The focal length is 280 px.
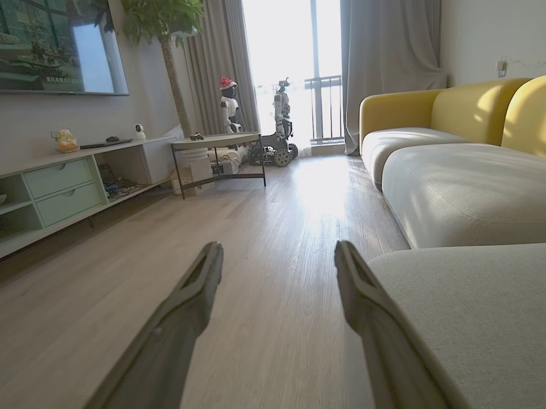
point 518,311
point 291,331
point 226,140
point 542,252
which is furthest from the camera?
point 226,140

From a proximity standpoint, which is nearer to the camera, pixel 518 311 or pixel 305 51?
pixel 518 311

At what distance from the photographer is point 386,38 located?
312.7 cm

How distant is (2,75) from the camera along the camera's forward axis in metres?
1.52

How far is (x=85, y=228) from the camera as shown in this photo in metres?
1.93

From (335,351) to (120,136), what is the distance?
2369mm

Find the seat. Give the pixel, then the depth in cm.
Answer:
[510,307], 32.9 cm

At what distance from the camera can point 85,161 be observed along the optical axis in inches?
65.60

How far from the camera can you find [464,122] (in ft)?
5.84

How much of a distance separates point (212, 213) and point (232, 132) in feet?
5.69

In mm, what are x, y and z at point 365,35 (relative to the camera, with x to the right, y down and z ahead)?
(1052, -1928, 3183)

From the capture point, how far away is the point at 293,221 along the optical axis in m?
1.62

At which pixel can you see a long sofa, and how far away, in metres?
[487,187], 0.768 metres

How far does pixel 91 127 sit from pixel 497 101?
261.7 cm

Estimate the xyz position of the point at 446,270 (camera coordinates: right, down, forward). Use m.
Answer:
(0.265, 0.101, 0.428)

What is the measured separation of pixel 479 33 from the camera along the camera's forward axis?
2206 millimetres

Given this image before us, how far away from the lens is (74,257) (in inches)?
58.67

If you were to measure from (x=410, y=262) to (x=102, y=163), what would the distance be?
230.4cm

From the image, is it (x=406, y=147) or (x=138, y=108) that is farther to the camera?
(x=138, y=108)
